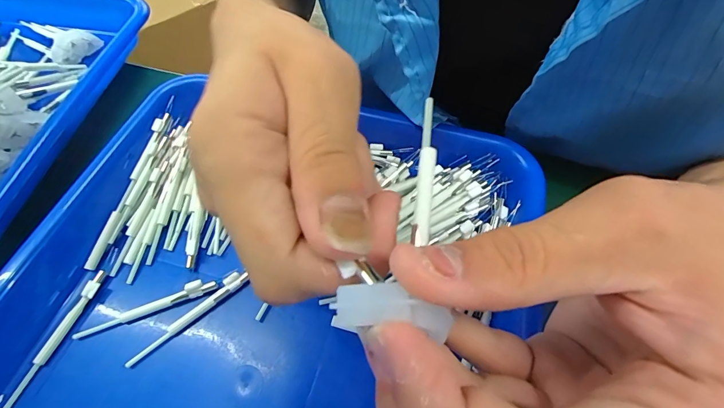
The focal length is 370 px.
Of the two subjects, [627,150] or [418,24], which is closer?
[418,24]

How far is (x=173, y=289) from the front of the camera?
19.7 cm

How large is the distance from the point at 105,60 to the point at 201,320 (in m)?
0.198

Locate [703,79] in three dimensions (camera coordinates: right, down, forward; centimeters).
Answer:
(13.9, -5.1, 15.0)

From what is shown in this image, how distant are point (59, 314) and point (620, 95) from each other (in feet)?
0.965

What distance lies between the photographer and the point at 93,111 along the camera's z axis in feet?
0.867

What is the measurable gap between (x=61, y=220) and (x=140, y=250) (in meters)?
0.040

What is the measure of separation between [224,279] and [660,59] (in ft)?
0.739

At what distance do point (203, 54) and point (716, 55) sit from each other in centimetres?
114.2

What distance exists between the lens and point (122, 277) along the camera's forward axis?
201mm

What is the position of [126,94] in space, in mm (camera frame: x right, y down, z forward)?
(-180, -84, 283)

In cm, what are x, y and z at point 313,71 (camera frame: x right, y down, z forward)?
(-1.5, -4.0, 11.3)

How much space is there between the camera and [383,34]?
0.190 meters

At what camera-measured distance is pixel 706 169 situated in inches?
6.86

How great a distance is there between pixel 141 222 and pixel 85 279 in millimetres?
40

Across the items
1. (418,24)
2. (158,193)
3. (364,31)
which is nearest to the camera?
(418,24)

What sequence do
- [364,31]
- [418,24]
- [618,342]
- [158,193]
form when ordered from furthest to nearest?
[158,193], [364,31], [418,24], [618,342]

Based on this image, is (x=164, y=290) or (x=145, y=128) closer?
(x=164, y=290)

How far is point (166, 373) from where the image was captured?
0.179 m

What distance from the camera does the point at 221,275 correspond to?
0.198 m

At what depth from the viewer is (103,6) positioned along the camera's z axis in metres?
0.320

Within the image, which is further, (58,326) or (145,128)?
(145,128)

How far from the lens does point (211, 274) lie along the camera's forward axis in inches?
7.90
